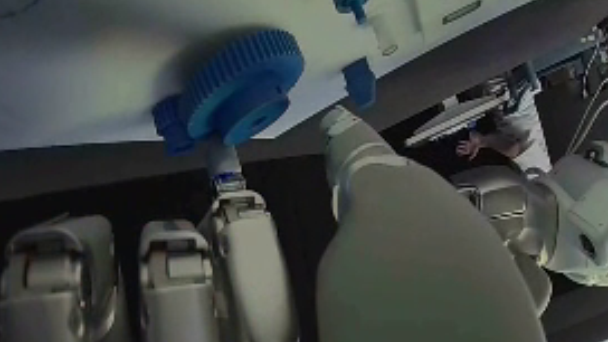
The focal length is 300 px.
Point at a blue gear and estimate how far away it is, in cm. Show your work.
Pixel: (244, 86)
Endpoints: (189, 136), (295, 43)
Size in the image = sqrt((295 - 189)^2 + (136 - 43)^2) = 141 px
Physical size: about 5.8 cm
Distance = focal length * physical size / size in the image = 300 * 5.8 / 141 = 12.3 cm
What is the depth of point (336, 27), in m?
0.143
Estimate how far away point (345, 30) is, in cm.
14.8
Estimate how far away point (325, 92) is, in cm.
23.3
